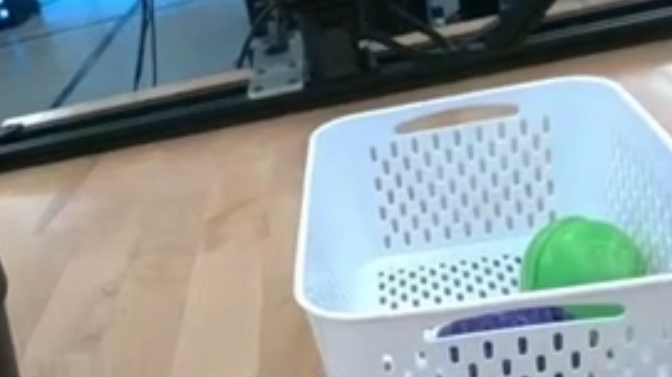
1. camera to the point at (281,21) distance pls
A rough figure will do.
83 cm.
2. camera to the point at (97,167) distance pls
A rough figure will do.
70 cm.
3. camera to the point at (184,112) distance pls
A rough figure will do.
73 cm.
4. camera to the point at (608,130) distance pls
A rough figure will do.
40 cm.
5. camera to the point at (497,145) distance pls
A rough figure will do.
43 cm.
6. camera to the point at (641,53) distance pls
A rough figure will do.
70 cm.
